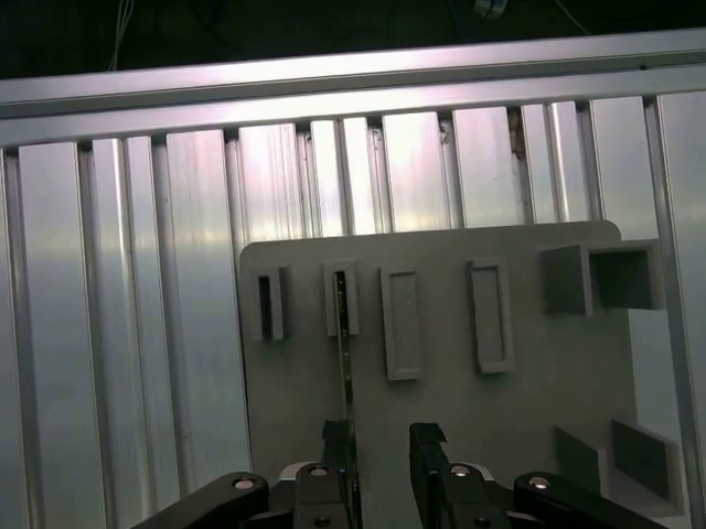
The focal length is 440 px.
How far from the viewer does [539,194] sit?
24.4 cm

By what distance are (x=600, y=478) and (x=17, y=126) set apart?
342 mm

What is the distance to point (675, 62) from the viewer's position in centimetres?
24.9

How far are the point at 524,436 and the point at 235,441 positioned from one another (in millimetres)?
154

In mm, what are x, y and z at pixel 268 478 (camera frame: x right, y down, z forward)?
(-43, 108, 225)

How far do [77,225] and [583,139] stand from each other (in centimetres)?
28.6

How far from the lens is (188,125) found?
239 millimetres

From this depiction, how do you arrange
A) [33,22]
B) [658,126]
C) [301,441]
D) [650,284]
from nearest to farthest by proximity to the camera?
[650,284] < [301,441] < [658,126] < [33,22]

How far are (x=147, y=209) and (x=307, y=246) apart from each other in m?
0.091

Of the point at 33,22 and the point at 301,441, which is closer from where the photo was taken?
the point at 301,441

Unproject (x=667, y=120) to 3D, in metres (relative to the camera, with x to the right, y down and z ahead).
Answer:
(0.182, -0.086, 0.248)

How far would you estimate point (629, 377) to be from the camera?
0.233 m

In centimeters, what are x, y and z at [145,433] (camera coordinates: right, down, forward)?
(-11.0, 8.7, 23.2)

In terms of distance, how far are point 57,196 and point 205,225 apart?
0.082m

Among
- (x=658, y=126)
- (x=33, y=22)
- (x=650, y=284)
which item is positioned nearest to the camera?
(x=650, y=284)

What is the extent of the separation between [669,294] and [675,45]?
143mm

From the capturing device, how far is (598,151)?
9.68 inches

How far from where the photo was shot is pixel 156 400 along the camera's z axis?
0.233 metres

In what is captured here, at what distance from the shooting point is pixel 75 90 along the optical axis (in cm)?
23.6

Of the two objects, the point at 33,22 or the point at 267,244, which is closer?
the point at 267,244

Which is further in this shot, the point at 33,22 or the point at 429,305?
the point at 33,22

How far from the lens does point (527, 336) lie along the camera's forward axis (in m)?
0.232

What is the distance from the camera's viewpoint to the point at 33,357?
0.759ft
